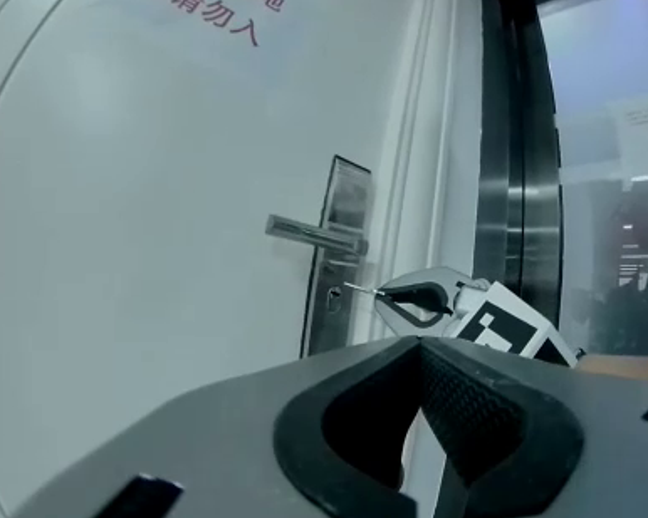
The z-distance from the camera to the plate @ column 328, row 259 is thirty-seven centimetres.
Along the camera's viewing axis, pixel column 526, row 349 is eleven centimetres out.
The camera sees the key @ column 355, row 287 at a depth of thirty-nine centimetres.
